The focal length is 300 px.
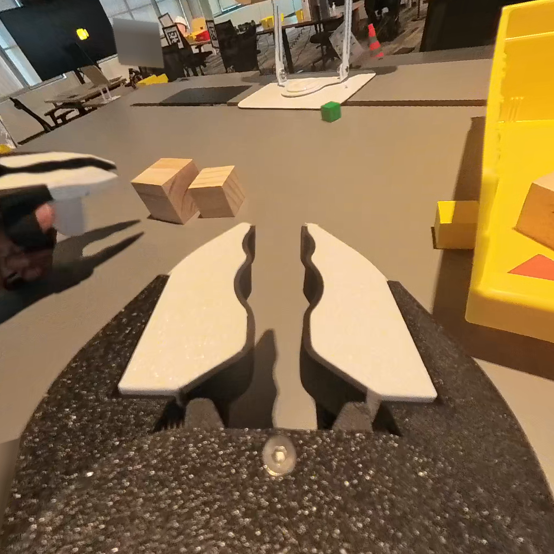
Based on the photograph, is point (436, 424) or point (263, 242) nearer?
point (436, 424)

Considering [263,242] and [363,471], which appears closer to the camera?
[363,471]

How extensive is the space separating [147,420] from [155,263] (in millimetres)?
250

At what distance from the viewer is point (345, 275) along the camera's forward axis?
9.3 centimetres

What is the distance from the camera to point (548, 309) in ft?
0.409

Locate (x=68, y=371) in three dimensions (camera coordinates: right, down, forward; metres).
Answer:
(-0.045, 0.020, 0.068)

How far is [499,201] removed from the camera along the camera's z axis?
232 mm

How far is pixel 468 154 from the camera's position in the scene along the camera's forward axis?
283mm

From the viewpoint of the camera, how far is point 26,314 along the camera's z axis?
0.285 m

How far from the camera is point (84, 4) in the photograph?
4.375 meters

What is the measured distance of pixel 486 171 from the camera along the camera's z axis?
0.363 feet

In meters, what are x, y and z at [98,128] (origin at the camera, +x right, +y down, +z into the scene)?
(-0.436, -0.371, 0.697)

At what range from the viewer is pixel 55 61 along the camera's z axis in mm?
4522

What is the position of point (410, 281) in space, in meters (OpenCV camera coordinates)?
(0.093, 0.000, 0.208)

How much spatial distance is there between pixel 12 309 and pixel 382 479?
1.199 ft

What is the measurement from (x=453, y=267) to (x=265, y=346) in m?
0.139

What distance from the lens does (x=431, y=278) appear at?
204 millimetres

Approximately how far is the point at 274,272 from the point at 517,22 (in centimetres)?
31.2

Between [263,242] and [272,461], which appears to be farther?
[263,242]
